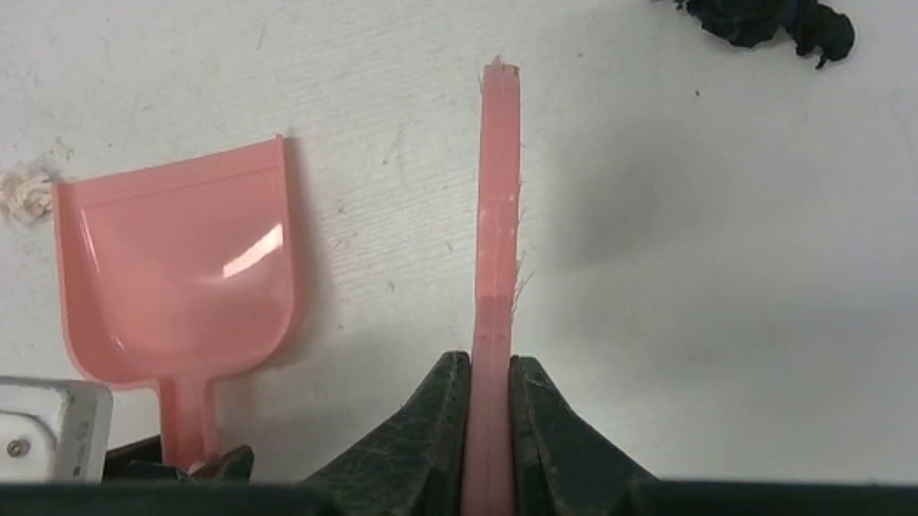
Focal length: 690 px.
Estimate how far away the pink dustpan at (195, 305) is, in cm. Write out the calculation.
Real size ≈ 13.2 cm
Endpoints: (63, 319), (297, 295)
Size in the image = √((297 − 63)² + (319 − 295)²) = 235 px
Distance from the camera = focal length × real size ÷ size in the image = 690 × 13.2 ÷ 235 = 38.8 cm
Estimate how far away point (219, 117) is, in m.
0.389
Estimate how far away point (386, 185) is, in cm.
37.7
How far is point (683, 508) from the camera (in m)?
0.033
